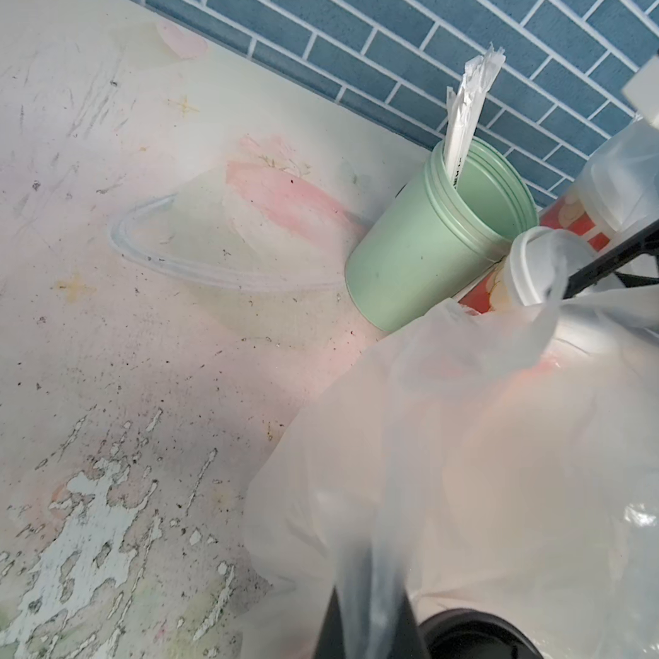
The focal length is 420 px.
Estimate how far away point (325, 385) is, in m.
0.368
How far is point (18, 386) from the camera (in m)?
0.260
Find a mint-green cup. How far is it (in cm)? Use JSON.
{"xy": [446, 231], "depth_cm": 32.3}
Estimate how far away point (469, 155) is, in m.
0.368
